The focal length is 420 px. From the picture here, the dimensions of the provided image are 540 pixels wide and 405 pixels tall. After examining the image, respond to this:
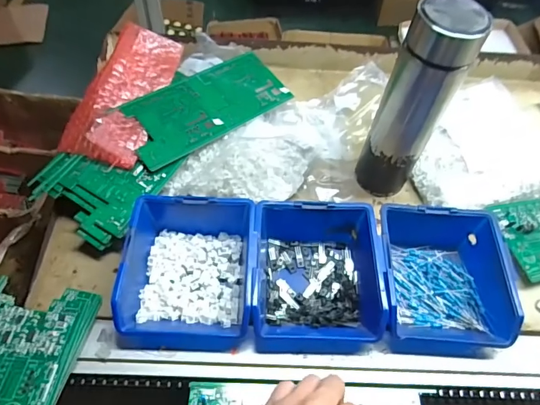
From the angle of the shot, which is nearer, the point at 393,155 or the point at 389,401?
the point at 389,401

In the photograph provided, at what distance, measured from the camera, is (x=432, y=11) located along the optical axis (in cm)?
33.8

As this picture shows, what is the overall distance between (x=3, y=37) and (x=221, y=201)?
2.02 metres

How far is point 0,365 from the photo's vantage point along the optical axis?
13.48 inches

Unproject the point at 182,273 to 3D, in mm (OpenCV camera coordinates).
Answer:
(-90, 73, 430)

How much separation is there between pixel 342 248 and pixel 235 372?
0.565 feet

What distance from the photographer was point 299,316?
411 millimetres

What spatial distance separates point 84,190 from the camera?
17.64 inches

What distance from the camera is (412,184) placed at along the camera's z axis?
1.697 feet

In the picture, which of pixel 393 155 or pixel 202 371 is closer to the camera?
pixel 202 371

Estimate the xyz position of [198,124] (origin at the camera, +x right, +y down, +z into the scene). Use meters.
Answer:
(-0.087, -0.093, 0.503)

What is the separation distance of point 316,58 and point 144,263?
39.0 centimetres

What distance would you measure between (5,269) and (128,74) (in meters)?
0.28

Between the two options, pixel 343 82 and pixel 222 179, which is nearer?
pixel 222 179

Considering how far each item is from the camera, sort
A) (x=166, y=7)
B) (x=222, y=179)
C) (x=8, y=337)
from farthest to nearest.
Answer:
(x=166, y=7) → (x=222, y=179) → (x=8, y=337)

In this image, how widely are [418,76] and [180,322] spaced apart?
12.66 inches

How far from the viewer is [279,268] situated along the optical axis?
0.44 m

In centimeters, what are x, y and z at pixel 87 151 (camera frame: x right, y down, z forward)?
(-20.2, -5.6, 46.3)

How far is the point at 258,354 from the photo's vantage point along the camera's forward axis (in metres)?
0.38

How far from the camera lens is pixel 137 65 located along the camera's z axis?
51.2cm

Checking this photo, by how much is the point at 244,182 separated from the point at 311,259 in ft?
0.38

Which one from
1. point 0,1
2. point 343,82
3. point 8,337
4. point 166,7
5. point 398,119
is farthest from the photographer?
point 0,1

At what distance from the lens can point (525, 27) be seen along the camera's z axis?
1.54 m
